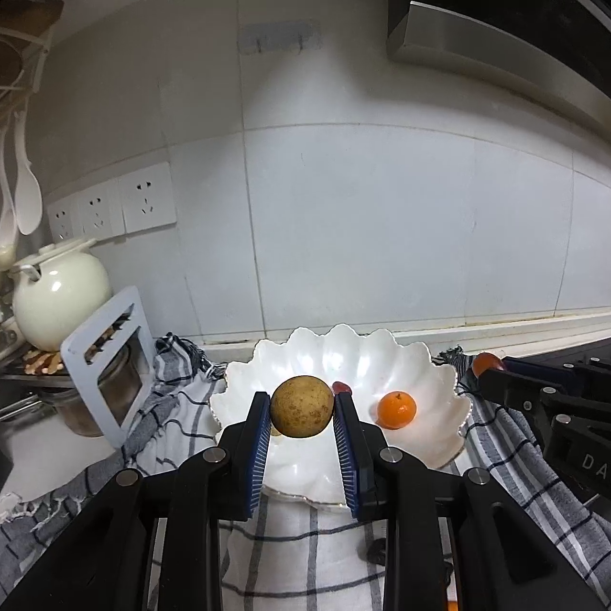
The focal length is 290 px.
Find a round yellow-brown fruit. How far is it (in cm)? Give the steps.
Location: (301, 405)
Endpoints: (301, 375), (301, 438)
Span in the image = 438 - 375 = 63 px
Actual span ≈ 2.5 cm
Depth = focal length · actual span / span in the image = 290 · 2.5 / 63 = 11.5 cm
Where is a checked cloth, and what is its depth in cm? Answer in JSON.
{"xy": [296, 564], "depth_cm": 19.2}
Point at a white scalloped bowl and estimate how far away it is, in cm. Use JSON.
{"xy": [430, 373], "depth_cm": 34.8}
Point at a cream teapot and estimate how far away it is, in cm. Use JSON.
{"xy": [61, 297], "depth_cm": 26.4}
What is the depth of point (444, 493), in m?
0.062
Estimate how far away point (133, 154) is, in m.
0.315
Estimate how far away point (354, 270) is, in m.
0.410
